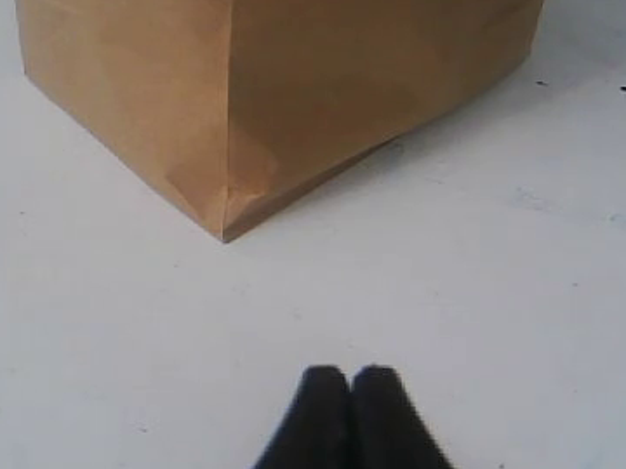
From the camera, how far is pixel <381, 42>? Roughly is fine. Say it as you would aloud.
Thirty-one centimetres
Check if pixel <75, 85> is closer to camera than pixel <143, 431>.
No
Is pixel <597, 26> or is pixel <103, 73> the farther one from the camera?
Pixel <597, 26>
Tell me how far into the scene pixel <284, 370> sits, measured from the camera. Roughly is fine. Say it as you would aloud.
Twenty-eight centimetres
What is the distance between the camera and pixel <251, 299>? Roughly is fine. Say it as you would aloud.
Thirty centimetres
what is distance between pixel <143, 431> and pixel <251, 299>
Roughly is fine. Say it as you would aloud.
Six centimetres
